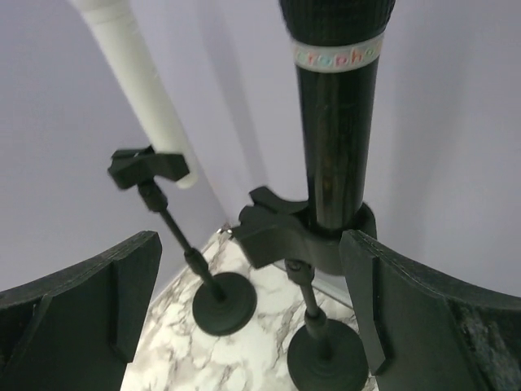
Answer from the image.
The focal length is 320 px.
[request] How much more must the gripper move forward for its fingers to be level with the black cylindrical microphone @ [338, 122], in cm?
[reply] 3.8 cm
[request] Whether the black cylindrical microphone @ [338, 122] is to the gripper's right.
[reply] yes
